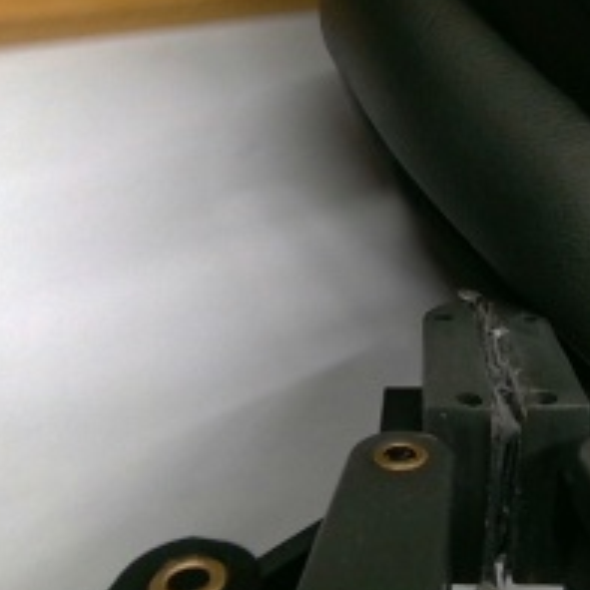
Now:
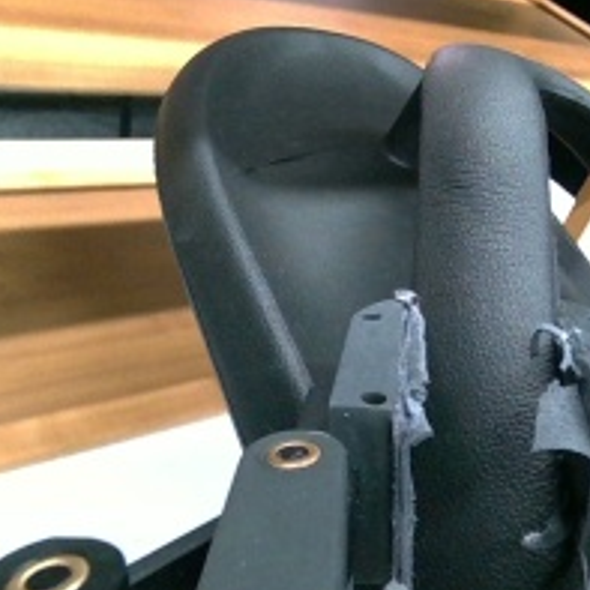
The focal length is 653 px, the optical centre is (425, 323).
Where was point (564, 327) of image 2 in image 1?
moved
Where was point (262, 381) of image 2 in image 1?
moved
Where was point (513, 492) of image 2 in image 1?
moved
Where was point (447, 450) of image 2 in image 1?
moved
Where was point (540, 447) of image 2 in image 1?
moved
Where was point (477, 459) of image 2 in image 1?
moved
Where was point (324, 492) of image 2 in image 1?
on the gripper
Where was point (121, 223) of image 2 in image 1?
out of view
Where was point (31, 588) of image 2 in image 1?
on the gripper
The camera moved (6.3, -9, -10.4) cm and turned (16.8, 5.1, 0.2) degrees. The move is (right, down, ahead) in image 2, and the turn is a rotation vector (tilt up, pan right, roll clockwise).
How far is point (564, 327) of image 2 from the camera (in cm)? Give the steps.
Match in image 1: it moved, so can't triangulate
Depth by eye ≈ 10.5 cm
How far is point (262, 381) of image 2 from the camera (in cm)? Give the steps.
Match in image 1: it moved, so can't triangulate
Depth by eye ≈ 11.4 cm
